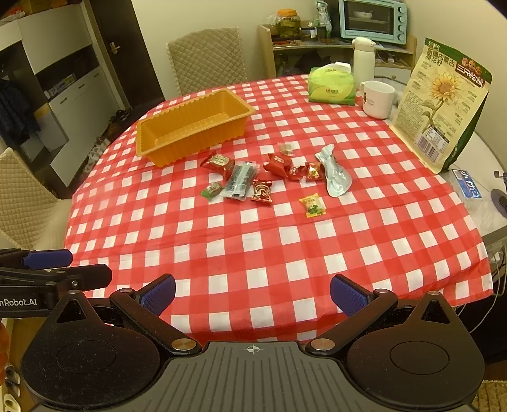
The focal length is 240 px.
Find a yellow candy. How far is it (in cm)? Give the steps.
Position in the image: (312, 205)
Endpoints: (309, 195), (316, 216)
Span in the image = sqrt((316 - 309)^2 + (216 - 195)^2) = 22 px
True span ≈ 3.5 cm
Distance = focal length * true span / span in the image = 240 * 3.5 / 22 = 38.2 cm
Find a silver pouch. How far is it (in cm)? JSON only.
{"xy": [334, 172], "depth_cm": 38.7}
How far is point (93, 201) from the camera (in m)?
0.484
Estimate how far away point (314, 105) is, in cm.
58.2
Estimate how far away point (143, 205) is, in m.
0.440
